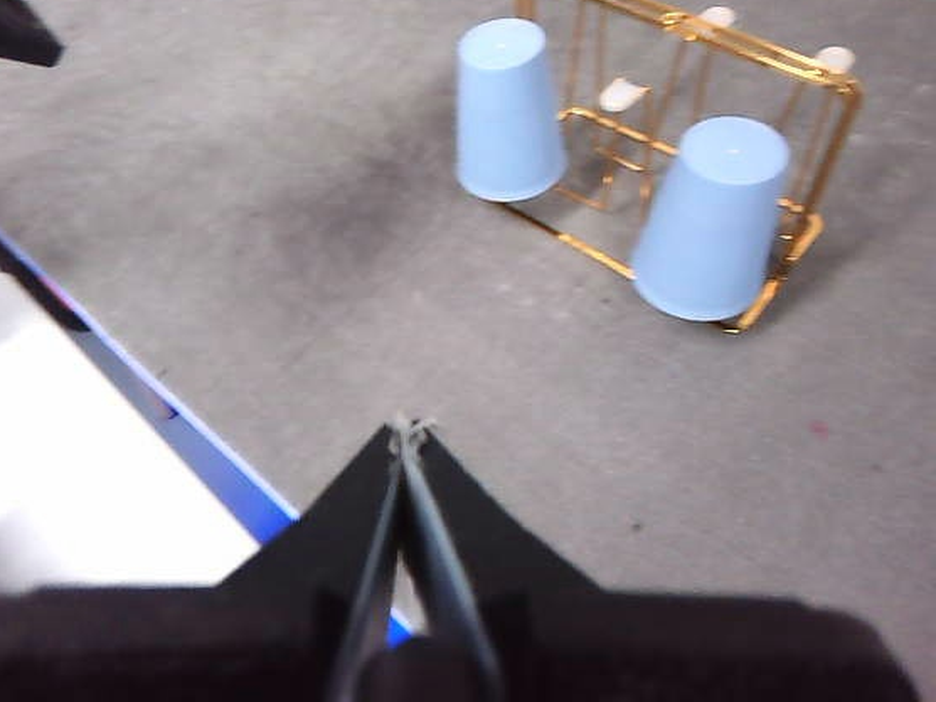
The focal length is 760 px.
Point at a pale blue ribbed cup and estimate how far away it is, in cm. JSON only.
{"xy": [702, 251], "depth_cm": 44.8}
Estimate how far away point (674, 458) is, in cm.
47.6
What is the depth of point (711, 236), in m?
0.439
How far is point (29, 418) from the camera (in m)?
0.558
